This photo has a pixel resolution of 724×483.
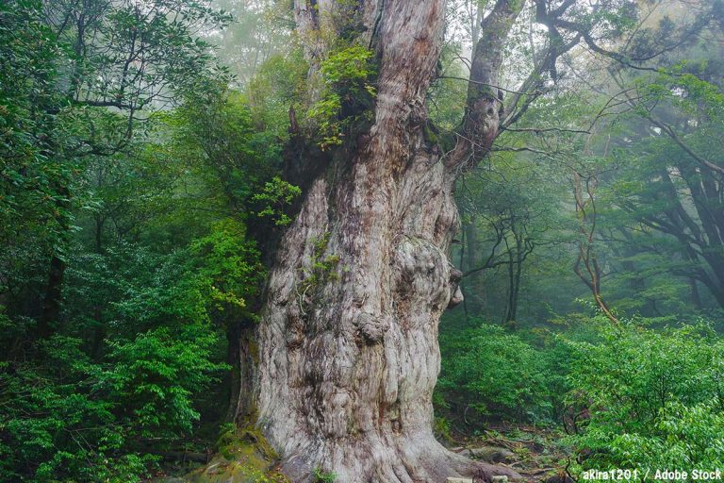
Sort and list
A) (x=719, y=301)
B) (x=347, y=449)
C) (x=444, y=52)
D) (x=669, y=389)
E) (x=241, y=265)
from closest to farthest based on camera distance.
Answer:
(x=669, y=389), (x=347, y=449), (x=241, y=265), (x=444, y=52), (x=719, y=301)

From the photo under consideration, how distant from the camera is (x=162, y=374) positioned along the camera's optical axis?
231 inches

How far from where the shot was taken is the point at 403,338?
6.96 meters

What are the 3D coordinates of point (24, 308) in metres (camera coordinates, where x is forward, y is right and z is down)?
(7.64, -5.89, 1.18)

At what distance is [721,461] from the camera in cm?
334

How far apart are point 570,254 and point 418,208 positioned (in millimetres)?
11295

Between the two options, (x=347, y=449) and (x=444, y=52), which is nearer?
(x=347, y=449)

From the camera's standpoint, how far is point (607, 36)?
11.0m

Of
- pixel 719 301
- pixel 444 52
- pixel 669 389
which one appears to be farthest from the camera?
pixel 719 301

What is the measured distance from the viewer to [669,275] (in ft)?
58.6

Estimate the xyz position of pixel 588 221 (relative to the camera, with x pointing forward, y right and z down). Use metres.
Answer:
(17.39, 9.01, -0.81)

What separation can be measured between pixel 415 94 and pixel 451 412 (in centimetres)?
751

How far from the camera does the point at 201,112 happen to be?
321 inches

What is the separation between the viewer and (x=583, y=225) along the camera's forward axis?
46.9 feet

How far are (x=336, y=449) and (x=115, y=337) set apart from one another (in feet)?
12.6

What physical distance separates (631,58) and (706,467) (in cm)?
1126

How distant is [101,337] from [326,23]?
743cm

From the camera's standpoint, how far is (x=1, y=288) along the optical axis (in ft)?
21.5

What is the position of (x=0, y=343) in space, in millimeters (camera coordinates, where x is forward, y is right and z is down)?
(6820, -5637, 1595)

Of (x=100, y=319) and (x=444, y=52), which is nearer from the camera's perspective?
(x=100, y=319)

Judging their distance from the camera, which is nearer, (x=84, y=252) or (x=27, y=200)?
(x=27, y=200)

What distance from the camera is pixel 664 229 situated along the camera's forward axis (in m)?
17.0

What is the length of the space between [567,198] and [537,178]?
10.1ft
